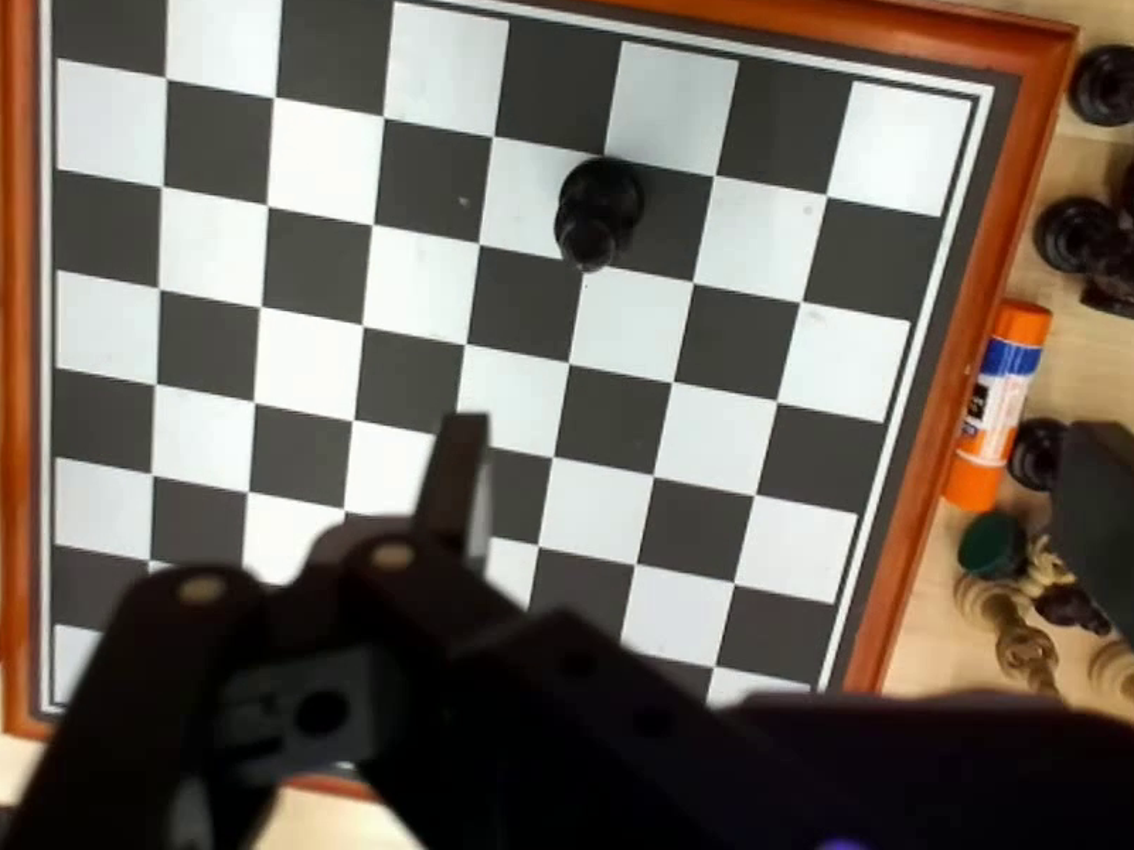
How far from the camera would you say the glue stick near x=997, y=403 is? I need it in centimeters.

38.5 cm.

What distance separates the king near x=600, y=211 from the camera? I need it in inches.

13.6 in.

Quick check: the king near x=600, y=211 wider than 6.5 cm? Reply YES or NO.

NO.

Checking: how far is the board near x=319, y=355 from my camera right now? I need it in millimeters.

400 mm.

